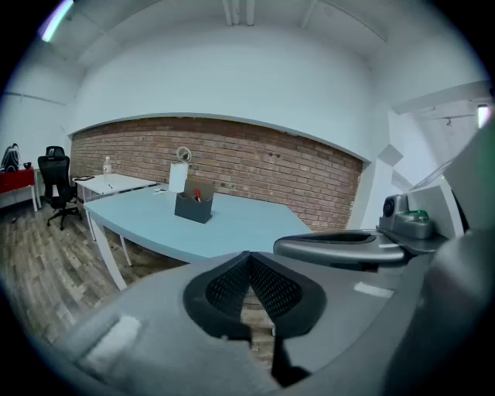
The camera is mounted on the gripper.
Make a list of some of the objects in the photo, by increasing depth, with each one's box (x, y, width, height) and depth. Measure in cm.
white table: [84, 188, 227, 102], 38.2 cm
dark gray box: [175, 180, 39, 44], 46.2 cm
white round fan: [176, 146, 16, 17], 84.4 cm

